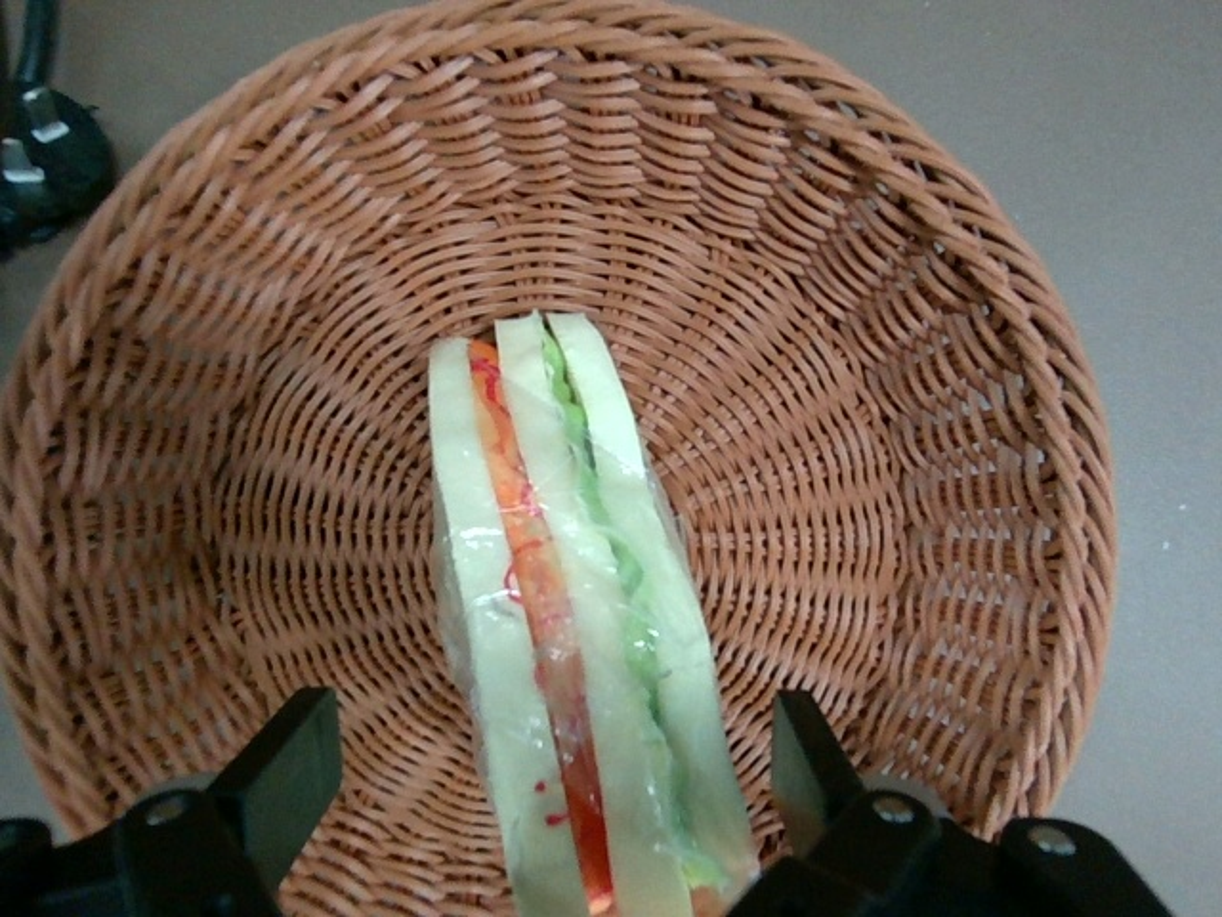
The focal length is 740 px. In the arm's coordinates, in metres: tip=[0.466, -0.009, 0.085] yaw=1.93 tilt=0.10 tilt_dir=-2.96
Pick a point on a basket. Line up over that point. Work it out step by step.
Basket: at (846, 344)
Spot straight below the gripper: (561, 705)
Gap right in the image: about 0.084 m
Gap up in the image: about 0.085 m
Image right, in the arm's axes = (cos(yaw), sin(yaw)) = (cos(1.93), sin(1.93)) = (-0.352, 0.936)
Image up, in the arm's axes = (-sin(yaw), cos(yaw)) = (-0.936, -0.352)
Move = gap right * image right + gap up * image up = 0.084 * (-0.352, 0.936) + 0.085 * (-0.936, -0.352) = (-0.109, 0.049) m
New position = tip + move = (0.466, -0.009) + (-0.109, 0.049) = (0.357, 0.040) m
Length of the move = sqrt((-0.109)^2 + 0.049^2) = 0.120 m
Already lined up (within 0.02 m)? 0.120 >= 0.02, so no
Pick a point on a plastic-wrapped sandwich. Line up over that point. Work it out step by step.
Plastic-wrapped sandwich: at (579, 650)
Spot straight below the gripper: (561, 705)
Gap right in the image: about 0.004 m
Gap up in the image: about 0.018 m
Image right, in the arm's axes = (cos(yaw), sin(yaw)) = (cos(1.93), sin(1.93)) = (-0.352, 0.936)
Image up, in the arm's axes = (-sin(yaw), cos(yaw)) = (-0.936, -0.352)
Move = gap right * image right + gap up * image up = 0.004 * (-0.352, 0.936) + 0.018 * (-0.936, -0.352) = (-0.018, -0.003) m
New position = tip + move = (0.466, -0.009) + (-0.018, -0.003) = (0.448, -0.012) m
Length of the move = sqrt((-0.018)^2 + (-0.003)^2) = 0.018 m
Already lined up (within 0.02 m)? 0.018 < 0.02, so yes
